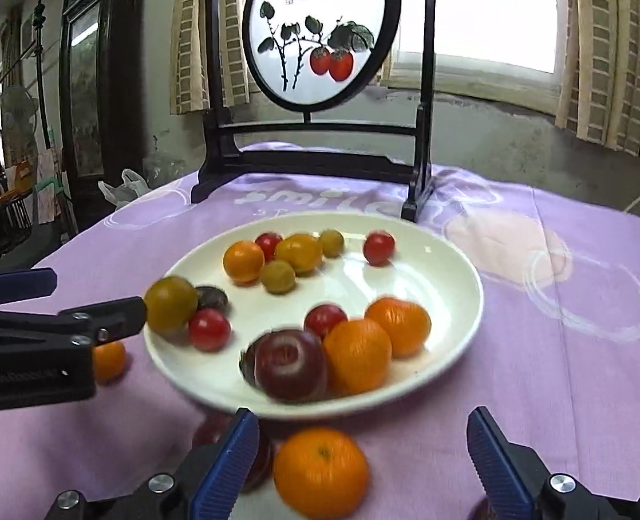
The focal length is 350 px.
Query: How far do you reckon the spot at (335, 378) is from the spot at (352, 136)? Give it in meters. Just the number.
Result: 1.056
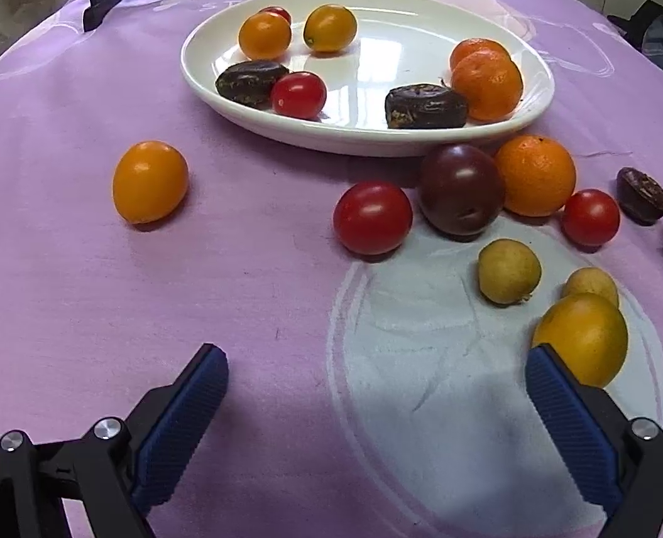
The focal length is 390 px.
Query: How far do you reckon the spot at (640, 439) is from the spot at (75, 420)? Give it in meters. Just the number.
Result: 0.173
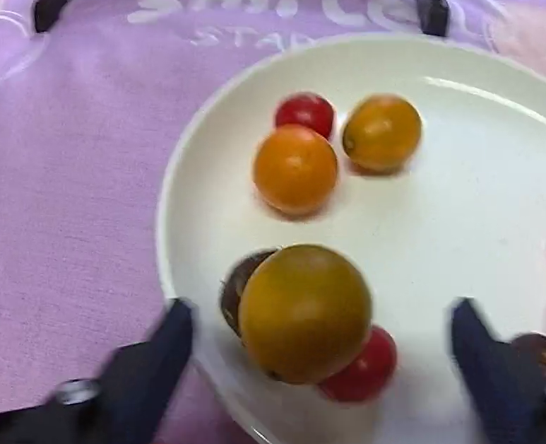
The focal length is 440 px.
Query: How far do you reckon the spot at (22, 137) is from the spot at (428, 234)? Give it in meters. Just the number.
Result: 0.237
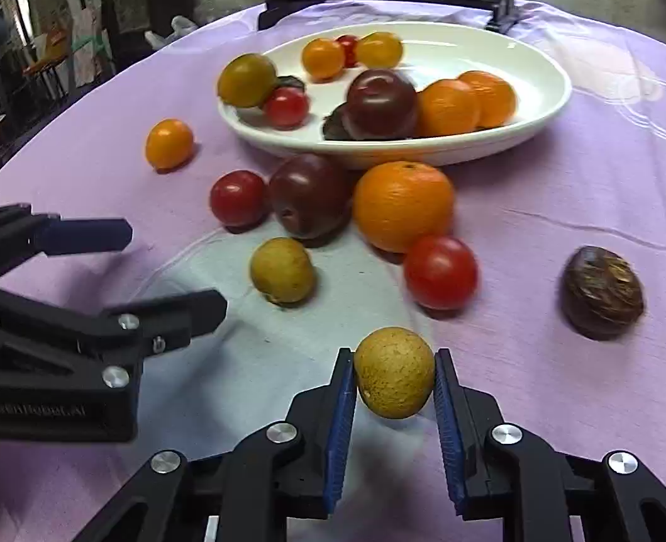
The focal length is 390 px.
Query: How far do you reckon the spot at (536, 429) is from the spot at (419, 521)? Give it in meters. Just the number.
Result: 0.053
